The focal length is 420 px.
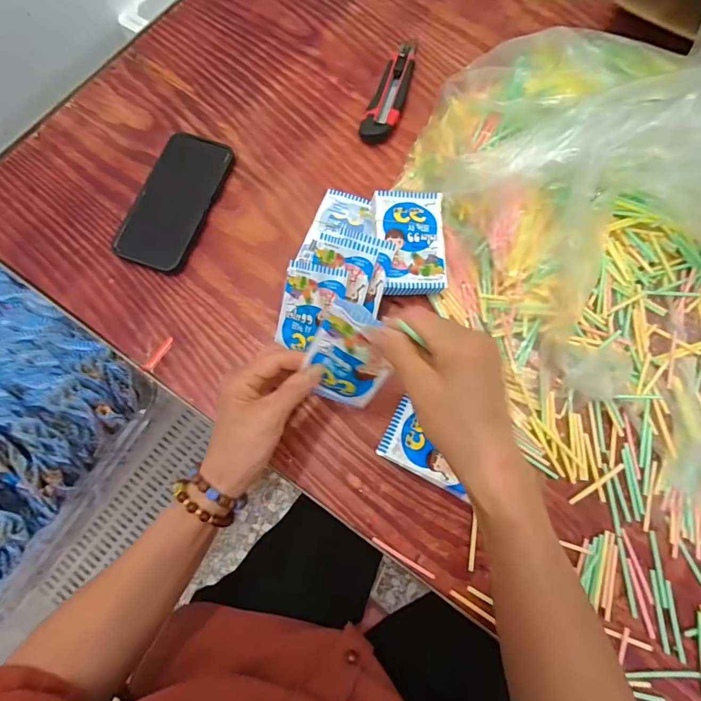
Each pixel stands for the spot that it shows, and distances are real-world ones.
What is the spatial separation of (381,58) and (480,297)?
35.3 cm

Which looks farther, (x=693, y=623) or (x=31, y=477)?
(x=31, y=477)

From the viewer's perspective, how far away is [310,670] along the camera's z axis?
0.354 meters

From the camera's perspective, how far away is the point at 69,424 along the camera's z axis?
0.479 metres

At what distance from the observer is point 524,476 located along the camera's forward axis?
26.9 centimetres

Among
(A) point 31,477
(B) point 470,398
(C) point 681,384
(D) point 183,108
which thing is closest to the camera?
(B) point 470,398

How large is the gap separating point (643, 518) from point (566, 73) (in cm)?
44.6

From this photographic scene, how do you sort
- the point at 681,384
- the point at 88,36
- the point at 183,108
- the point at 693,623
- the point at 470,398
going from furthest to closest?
1. the point at 88,36
2. the point at 183,108
3. the point at 681,384
4. the point at 693,623
5. the point at 470,398

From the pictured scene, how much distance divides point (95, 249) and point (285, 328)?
241 millimetres

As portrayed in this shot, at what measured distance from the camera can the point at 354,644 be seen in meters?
0.393

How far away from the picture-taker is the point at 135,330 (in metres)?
0.445

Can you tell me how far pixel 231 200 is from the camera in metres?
0.482

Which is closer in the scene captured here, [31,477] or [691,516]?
[691,516]

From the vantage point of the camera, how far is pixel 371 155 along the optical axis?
502 millimetres

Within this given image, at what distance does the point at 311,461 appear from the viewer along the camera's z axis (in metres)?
0.405

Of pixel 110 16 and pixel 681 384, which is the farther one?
pixel 110 16

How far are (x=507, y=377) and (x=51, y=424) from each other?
49.3cm

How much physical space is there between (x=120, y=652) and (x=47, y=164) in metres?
0.519

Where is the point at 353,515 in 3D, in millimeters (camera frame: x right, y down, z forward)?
(3, 153, 392)

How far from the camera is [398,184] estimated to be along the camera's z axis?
463 mm

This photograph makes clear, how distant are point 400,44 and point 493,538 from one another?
0.588m

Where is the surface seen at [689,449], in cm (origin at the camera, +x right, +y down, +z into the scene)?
(31.6, 9.2, 39.3)

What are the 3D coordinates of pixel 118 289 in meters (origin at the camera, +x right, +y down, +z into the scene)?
(-0.250, -0.066, 0.456)
